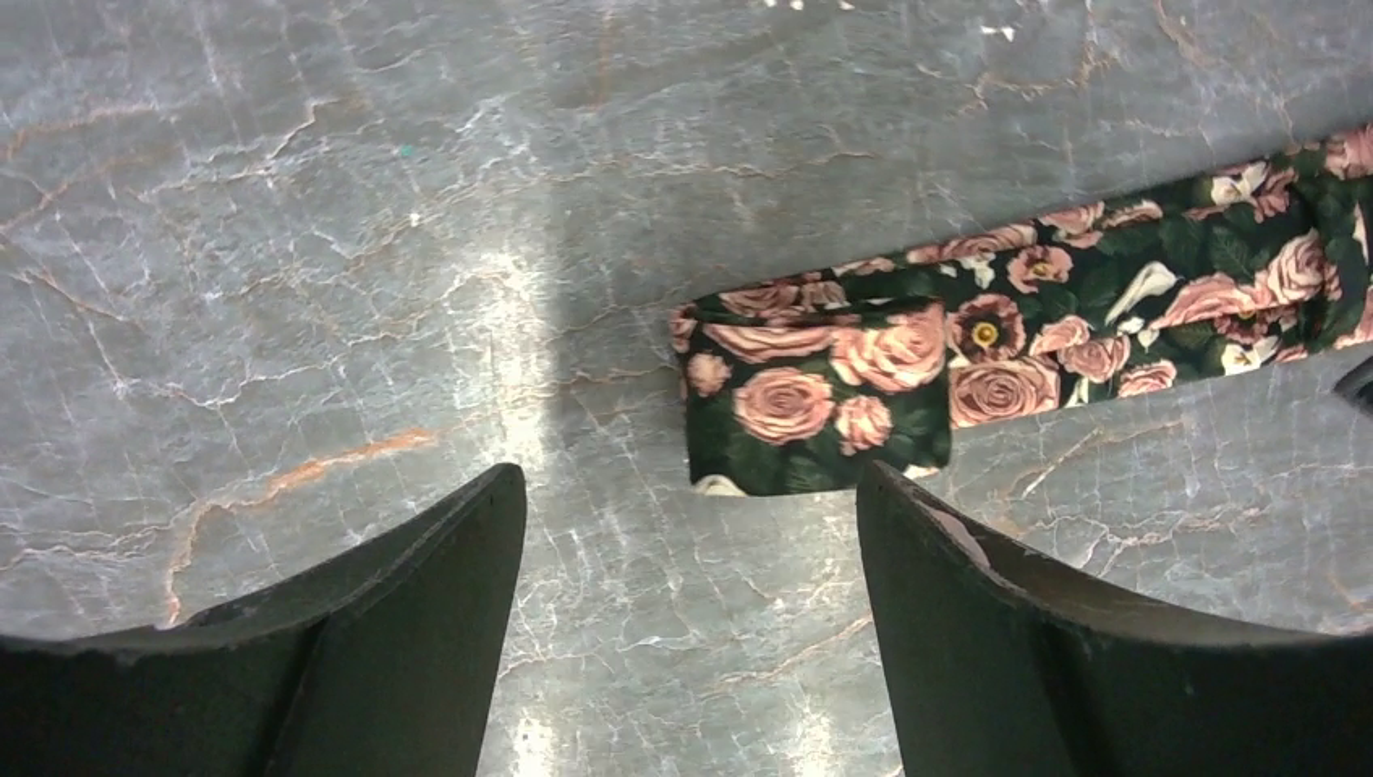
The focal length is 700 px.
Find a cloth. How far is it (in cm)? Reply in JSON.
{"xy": [1184, 282], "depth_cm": 20.3}
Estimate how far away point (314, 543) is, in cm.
21.6
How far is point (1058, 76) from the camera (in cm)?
19.9
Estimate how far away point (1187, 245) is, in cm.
20.1
